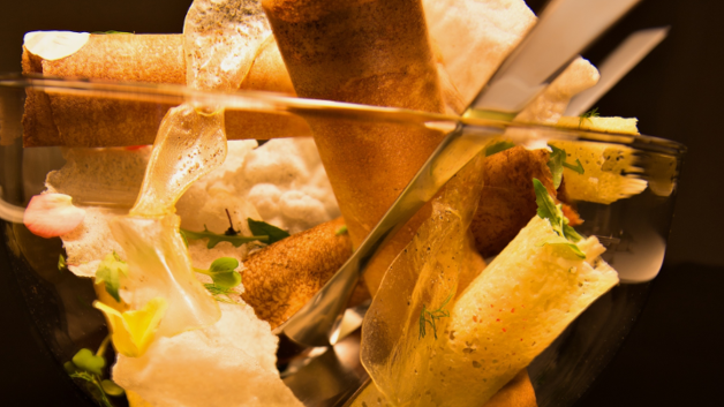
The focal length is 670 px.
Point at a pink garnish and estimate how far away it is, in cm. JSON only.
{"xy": [52, 215], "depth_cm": 15.1}
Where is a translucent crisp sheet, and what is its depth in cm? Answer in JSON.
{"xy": [421, 294], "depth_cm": 15.7}
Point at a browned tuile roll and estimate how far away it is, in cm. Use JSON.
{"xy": [369, 68], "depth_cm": 16.0}
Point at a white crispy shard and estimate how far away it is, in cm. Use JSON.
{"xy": [228, 381], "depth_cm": 13.4}
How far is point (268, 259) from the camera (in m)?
0.184
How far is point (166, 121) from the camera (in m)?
0.139
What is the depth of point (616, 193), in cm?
16.5
